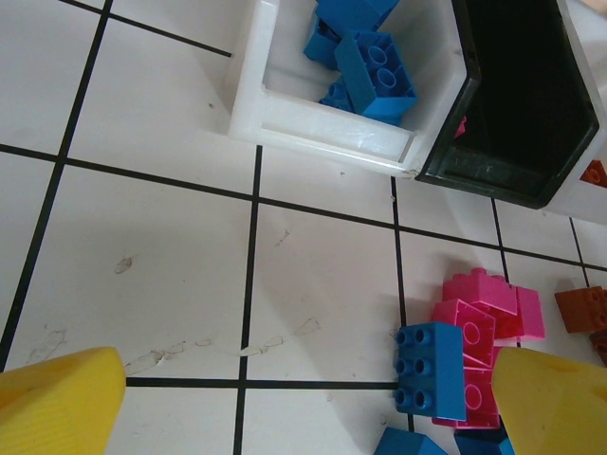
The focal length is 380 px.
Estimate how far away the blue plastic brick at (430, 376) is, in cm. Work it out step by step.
Physical span ≈ 4.6 cm
Edge pixels: (430, 323), (430, 415)
Span in pixels = 415 - 323 = 92 px
Distance = focal length × physical span / span in pixels = 380 × 4.6 / 92 = 19.0 cm
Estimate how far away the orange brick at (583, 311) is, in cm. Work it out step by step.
Physical span ≈ 3.2 cm
Edge pixels: (580, 289), (586, 332)
Span in pixels = √((586 - 580)² + (332 - 289)²) = 43 px
Distance = focal length × physical span / span in pixels = 380 × 3.2 / 43 = 28.3 cm
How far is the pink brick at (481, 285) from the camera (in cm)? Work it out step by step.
Physical span ≈ 2.3 cm
Edge pixels: (478, 306), (485, 270)
Span in pixels = √((485 - 478)² + (306 - 270)²) = 37 px
Distance = focal length × physical span / span in pixels = 380 × 2.3 / 37 = 23.6 cm
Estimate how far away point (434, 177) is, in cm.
24.0
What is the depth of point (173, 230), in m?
0.19
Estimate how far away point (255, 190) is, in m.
0.22
